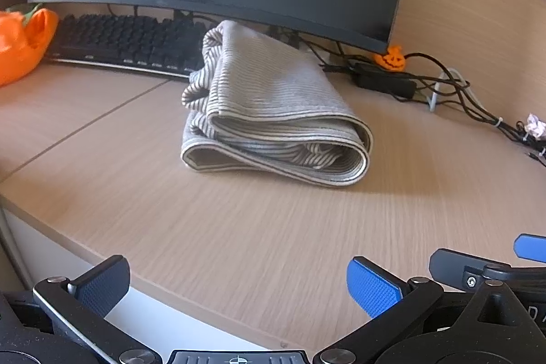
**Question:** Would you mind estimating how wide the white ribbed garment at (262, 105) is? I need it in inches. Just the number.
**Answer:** 5.9

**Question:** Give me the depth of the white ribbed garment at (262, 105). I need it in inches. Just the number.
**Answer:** 11.2

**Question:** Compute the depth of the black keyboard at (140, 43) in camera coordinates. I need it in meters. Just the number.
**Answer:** 0.480

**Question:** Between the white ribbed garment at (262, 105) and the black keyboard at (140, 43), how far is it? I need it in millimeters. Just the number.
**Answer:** 295

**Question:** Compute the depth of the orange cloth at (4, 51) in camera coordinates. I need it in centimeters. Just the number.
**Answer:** 40.4

